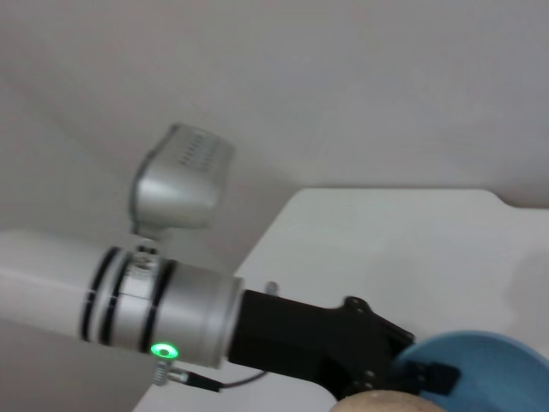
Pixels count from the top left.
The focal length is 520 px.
Prompt: Tell me how far into the scene the surface at (x=282, y=346) sits, measured from the camera.
A. 56.9 centimeters B. 34.5 centimeters C. 93.7 centimeters
Response: B.

Prompt: Distance of the surface at (x=456, y=148) from the lens?
A. 104.3 centimeters B. 53.9 centimeters C. 27.8 centimeters D. 202.0 centimeters
Response: B.

Prompt: What's the distance to the surface at (x=57, y=354) from the camera position?
A. 205.5 centimeters B. 101.2 centimeters
Response: B.

Prompt: Out of the surface at (x=73, y=384) and the surface at (x=256, y=269), which is closer in?
A. the surface at (x=256, y=269) B. the surface at (x=73, y=384)
Response: A.

Prompt: Along the viewing direction, how far away is the surface at (x=4, y=88)?
A. 201.5 centimeters B. 107.0 centimeters
Response: B.

Prompt: Less than 59 centimeters between the lens and the surface at (x=87, y=181)?
A. Yes B. No
Response: B.

